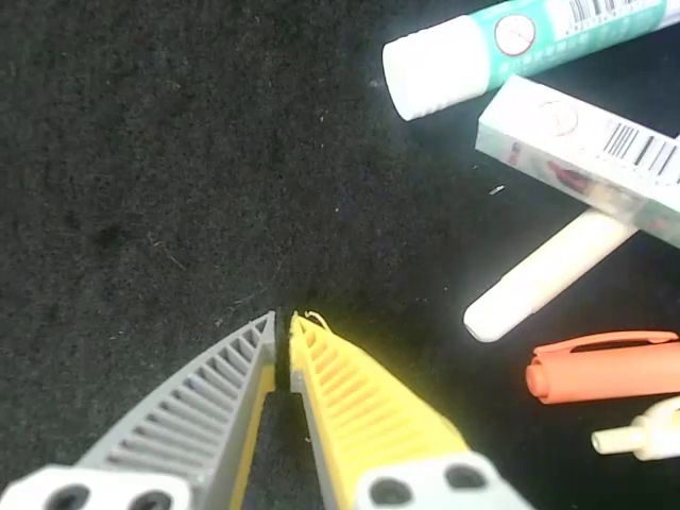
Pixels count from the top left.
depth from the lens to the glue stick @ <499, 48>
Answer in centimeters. 14.3
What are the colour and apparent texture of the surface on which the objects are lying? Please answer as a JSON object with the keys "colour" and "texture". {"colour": "black", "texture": "fabric-like"}
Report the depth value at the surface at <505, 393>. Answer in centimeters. 14.3
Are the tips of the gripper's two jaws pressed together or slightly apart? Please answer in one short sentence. The tips of the jaws are slightly apart.
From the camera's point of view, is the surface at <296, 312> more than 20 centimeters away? No
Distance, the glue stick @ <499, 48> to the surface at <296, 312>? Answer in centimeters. 10.0
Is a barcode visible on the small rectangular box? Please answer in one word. Yes
